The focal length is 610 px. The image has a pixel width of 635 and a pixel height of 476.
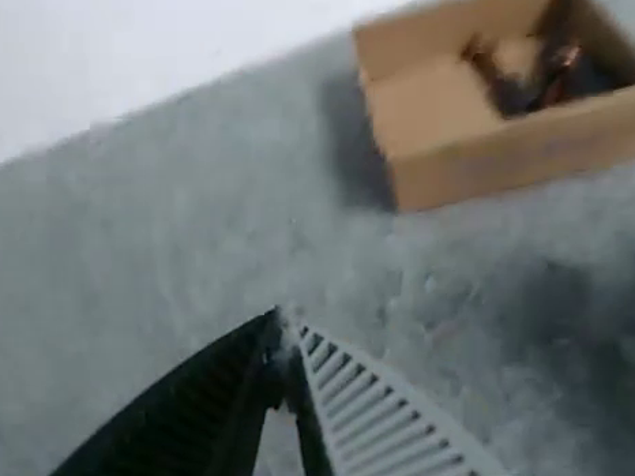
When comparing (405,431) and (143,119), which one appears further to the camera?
(143,119)

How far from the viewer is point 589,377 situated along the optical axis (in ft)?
0.944

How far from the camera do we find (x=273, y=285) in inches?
14.47

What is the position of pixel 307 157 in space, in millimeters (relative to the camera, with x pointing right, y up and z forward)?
(-7, 58, 441)

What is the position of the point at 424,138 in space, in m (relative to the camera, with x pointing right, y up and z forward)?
(0.075, 0.070, 0.430)

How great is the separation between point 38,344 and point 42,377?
0.027 m

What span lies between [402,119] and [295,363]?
0.354m

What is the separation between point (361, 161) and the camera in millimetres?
425

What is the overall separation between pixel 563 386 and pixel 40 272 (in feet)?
1.115

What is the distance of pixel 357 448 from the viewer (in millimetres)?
91

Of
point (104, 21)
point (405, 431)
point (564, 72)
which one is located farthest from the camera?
point (104, 21)

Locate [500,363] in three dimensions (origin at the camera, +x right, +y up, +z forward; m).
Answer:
(0.089, -0.061, 0.303)

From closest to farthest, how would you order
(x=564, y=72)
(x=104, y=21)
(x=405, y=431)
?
(x=405, y=431) → (x=564, y=72) → (x=104, y=21)

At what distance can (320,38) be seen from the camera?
0.559 metres

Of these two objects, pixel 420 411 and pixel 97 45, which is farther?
pixel 97 45

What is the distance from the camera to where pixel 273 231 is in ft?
1.307

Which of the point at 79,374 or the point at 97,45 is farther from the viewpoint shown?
the point at 97,45

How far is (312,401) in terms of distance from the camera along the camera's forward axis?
0.338 feet

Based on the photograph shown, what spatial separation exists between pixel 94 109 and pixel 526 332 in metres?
0.425

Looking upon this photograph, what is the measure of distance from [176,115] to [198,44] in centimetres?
7.3

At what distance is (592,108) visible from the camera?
339 millimetres

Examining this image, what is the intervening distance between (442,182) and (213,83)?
0.874 feet

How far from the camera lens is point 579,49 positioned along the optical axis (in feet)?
1.449
